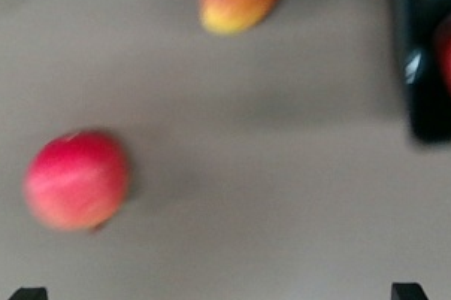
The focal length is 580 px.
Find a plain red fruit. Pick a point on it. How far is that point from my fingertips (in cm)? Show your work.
Where the fingertips would meet: at (223, 298), depth ≈ 16.4 cm
Plain red fruit: at (78, 178), depth ≈ 45.5 cm
Forward = object depth - fingertip depth = 45.5 - 16.4 = 29.1 cm
Right of the fingertips ≈ -13.3 cm
Down from the fingertips ≈ 1.5 cm
Total distance = √(forward² + right² + down²) = √(29.1² + (-13.3)² + 1.5²) = 32.0 cm
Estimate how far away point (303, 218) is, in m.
0.539
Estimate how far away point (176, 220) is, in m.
0.540
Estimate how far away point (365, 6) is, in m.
0.465
